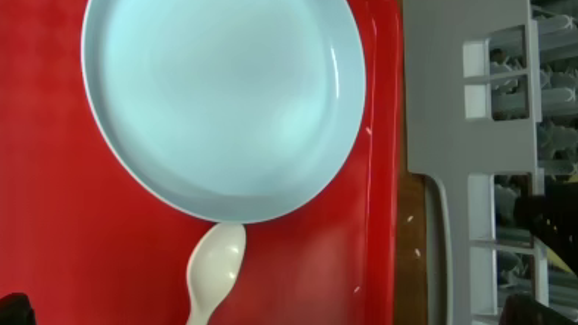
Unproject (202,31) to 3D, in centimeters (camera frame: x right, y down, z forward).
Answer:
(-5.3, -7.9, 28.4)

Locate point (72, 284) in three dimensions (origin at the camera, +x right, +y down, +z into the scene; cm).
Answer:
(-11.3, 6.4, 24.6)

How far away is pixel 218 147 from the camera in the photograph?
11.40 inches

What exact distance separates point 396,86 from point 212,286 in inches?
7.73

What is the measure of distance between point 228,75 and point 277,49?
4.1cm

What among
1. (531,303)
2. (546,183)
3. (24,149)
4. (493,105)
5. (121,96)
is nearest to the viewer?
(531,303)

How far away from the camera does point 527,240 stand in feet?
1.058

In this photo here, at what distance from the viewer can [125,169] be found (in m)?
0.262

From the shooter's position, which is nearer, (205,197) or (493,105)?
(205,197)

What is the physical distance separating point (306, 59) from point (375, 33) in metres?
0.071

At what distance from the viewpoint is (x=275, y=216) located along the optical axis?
0.943 ft

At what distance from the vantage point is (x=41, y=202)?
238mm

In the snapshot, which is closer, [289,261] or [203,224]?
[203,224]

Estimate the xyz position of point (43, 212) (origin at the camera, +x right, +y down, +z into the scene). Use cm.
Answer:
(-12.6, 2.6, 23.9)

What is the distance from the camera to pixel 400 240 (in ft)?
1.240

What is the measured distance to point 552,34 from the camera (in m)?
0.390

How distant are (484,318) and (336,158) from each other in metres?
0.151

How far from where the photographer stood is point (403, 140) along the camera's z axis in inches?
15.18

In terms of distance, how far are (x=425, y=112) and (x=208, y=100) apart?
0.183 meters

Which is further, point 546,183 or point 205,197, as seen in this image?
point 546,183

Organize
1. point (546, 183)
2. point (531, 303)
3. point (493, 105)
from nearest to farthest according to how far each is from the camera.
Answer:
1. point (531, 303)
2. point (546, 183)
3. point (493, 105)

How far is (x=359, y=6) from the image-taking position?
13.95 inches

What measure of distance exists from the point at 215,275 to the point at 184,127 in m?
0.089
